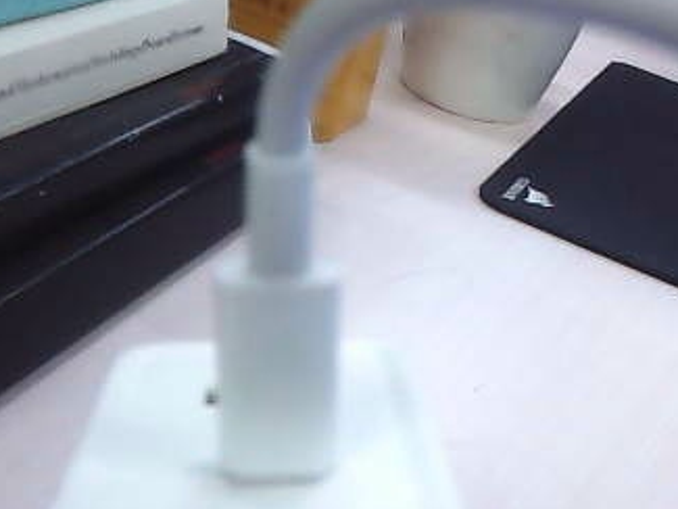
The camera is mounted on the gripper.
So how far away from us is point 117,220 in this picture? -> about 28.3 centimetres
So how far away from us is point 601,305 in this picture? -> about 36.9 centimetres
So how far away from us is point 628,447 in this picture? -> about 29.3 centimetres
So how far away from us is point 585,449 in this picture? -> about 28.6 centimetres
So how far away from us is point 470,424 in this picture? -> about 28.4 centimetres
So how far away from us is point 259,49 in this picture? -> about 37.4 centimetres
